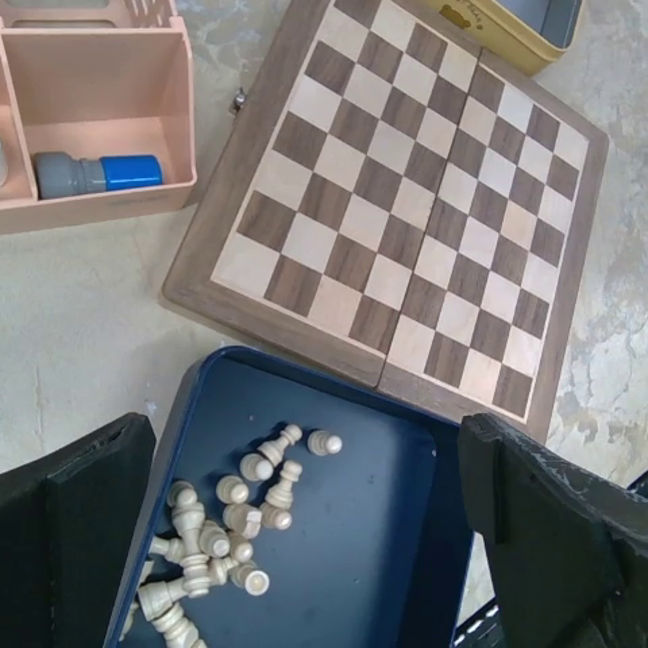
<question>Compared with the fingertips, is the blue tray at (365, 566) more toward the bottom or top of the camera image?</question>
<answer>The blue tray at (365, 566) is closer to the bottom edge than the fingertips.</answer>
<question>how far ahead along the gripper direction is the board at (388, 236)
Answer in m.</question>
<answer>Measured along the approach axis, the fingertips are short of the board at (388, 236) by 0.227 m.</answer>
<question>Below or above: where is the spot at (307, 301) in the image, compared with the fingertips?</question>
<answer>The spot at (307, 301) appears above the fingertips in the image.</answer>
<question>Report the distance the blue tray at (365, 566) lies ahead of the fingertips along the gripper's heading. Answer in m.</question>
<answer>Measured along the approach axis, the fingertips are short of the blue tray at (365, 566) by 0.057 m.</answer>
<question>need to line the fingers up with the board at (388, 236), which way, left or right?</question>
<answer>With respect to the fingers, the board at (388, 236) is located on the right.</answer>
